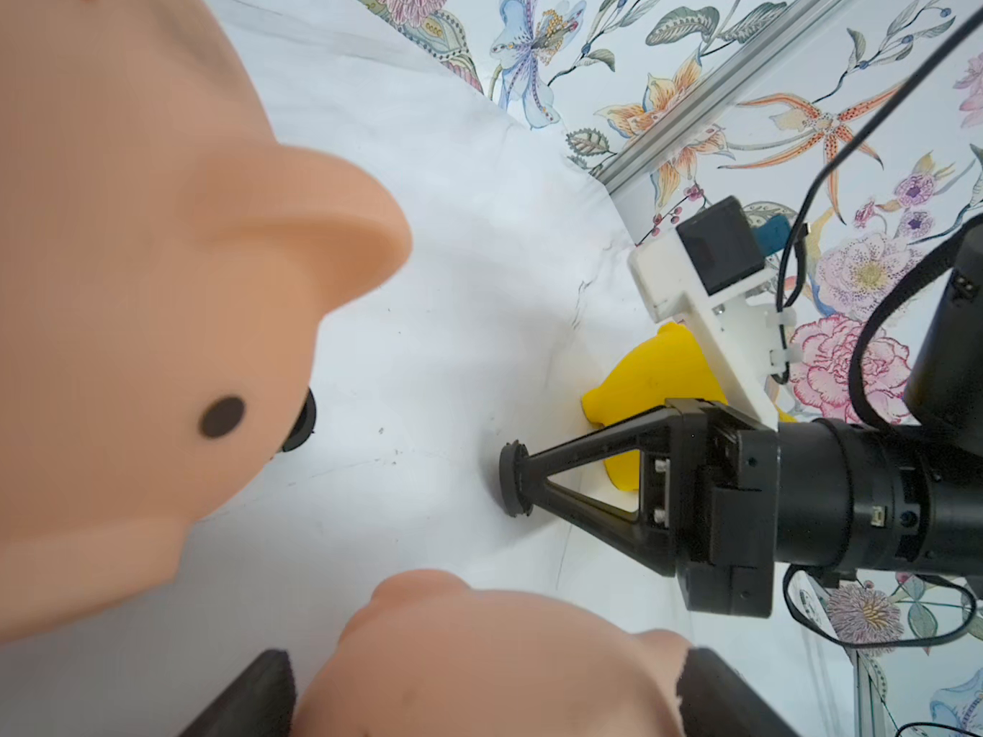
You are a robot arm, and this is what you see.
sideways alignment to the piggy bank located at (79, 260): left: 4.5 centimetres
